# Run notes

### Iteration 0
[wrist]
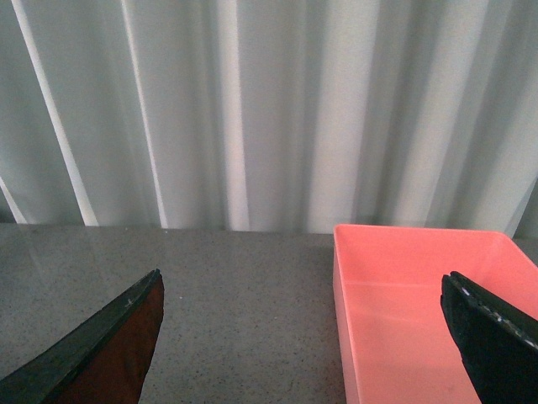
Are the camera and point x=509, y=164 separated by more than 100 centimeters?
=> no

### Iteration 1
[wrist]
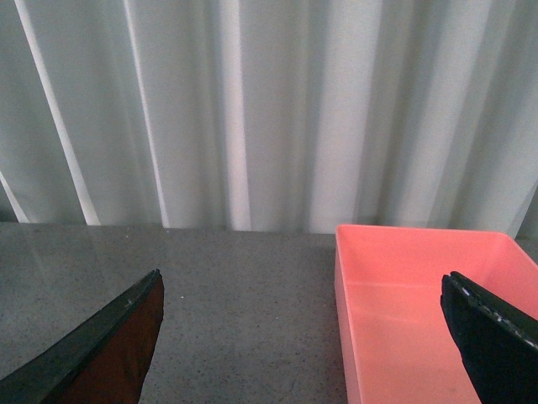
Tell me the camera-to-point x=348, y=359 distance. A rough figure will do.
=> ~34 centimeters
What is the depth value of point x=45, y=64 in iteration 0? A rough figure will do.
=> ~52 centimeters
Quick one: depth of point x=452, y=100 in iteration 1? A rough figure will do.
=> ~52 centimeters
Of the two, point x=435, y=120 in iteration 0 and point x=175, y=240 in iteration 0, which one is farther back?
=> point x=175, y=240 in iteration 0
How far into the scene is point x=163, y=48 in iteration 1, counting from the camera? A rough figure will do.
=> ~52 centimeters
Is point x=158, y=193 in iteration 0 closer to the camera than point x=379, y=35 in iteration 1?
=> no
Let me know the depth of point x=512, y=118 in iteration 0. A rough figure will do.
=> ~55 centimeters
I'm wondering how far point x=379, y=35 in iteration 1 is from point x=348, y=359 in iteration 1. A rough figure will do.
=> ~44 centimeters
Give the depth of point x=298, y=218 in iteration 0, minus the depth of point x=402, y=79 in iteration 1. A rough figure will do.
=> 14 centimeters
